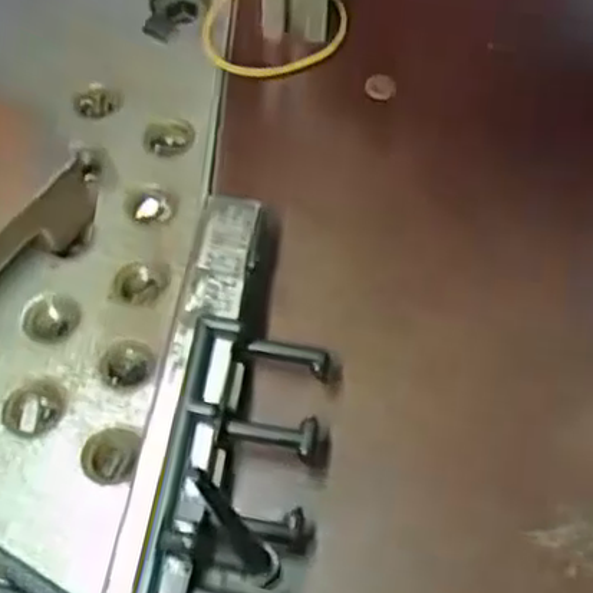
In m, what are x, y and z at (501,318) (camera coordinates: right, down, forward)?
(0.055, 0.006, 0.254)

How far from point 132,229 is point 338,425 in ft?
0.263

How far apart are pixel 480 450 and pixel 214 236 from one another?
3.32 inches

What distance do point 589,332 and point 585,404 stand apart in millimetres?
21

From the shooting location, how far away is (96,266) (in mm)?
256

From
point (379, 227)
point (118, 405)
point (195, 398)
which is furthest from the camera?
point (379, 227)

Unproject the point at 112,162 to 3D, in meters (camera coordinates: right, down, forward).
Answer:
(-0.052, -0.038, 0.272)

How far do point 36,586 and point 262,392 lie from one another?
7.8 centimetres

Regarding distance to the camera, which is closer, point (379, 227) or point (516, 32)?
point (379, 227)

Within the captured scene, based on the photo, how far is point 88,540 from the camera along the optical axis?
0.719 ft

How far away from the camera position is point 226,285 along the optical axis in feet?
0.759

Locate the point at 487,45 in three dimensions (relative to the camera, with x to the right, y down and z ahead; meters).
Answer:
(0.061, -0.080, 0.298)

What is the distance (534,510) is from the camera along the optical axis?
225mm

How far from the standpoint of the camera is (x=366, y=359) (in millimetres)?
245

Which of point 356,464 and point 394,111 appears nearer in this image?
point 356,464

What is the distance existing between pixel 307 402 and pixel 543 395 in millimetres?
61

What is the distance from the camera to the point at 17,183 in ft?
0.767

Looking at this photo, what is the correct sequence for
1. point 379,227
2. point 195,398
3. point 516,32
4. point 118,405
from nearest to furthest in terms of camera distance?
1. point 195,398
2. point 118,405
3. point 379,227
4. point 516,32

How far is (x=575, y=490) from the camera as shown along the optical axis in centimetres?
22.8

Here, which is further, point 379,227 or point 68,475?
point 379,227

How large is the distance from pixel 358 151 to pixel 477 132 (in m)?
0.038

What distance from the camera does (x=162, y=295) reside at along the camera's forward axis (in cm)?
25.2

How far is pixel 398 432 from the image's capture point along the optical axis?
234 mm
